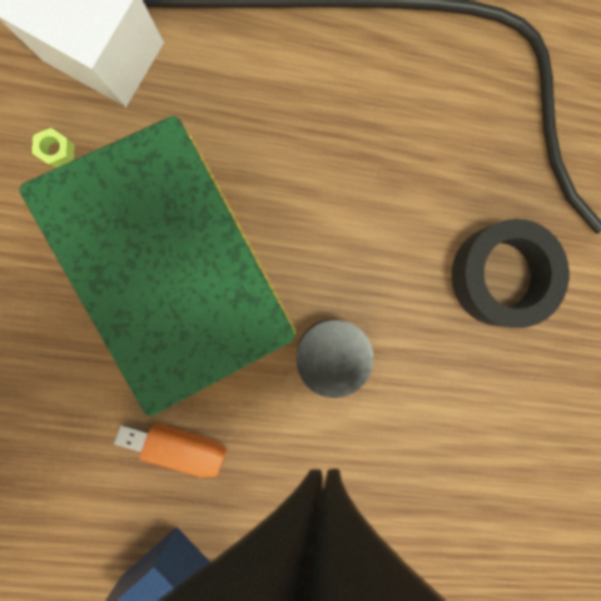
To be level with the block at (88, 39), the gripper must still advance 2.2 inches.
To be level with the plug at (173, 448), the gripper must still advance 2.7 inches.
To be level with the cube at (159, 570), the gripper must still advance 1.9 inches.
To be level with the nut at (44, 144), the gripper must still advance 3.1 inches.
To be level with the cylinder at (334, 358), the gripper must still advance 2.7 inches.
